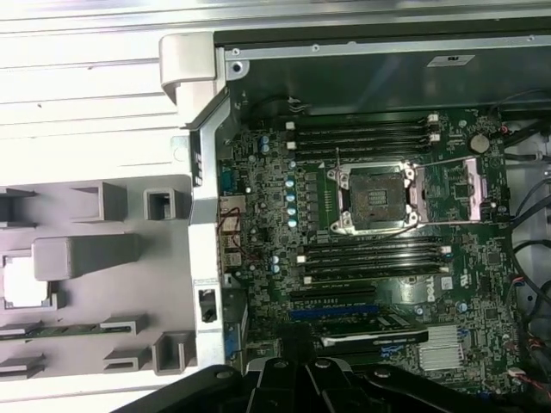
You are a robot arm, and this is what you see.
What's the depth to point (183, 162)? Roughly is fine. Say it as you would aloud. twenty-two centimetres
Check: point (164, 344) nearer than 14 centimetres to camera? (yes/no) no
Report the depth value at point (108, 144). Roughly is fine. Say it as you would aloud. thirty-eight centimetres
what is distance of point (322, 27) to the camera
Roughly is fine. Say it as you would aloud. twenty-one centimetres
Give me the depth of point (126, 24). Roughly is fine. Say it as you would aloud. thirty-eight centimetres
